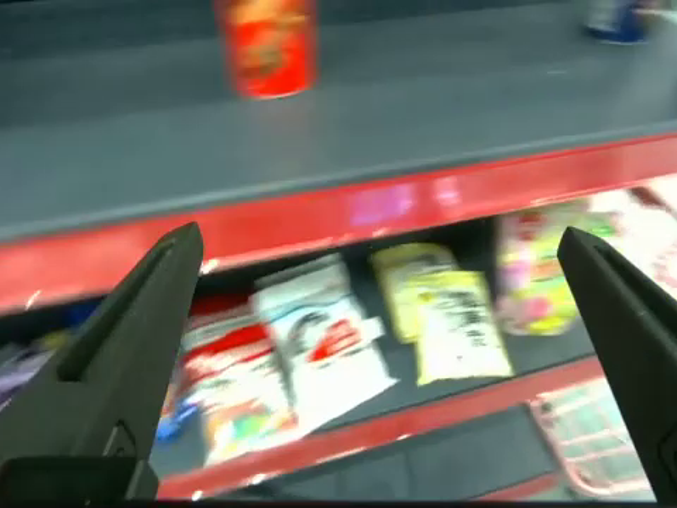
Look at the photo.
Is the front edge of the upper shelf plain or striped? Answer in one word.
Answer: Plain
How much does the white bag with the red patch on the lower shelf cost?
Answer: The photo doesn't show its price.
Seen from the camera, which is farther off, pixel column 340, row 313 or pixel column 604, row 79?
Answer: Pixel column 340, row 313.
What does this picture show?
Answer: A blurry view between two dark gripper fingers of dark shelves with red edges, with colorful packaged bags on the lower shelf and a red can on the upper one.
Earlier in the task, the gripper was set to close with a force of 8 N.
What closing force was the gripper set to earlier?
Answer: 8 N
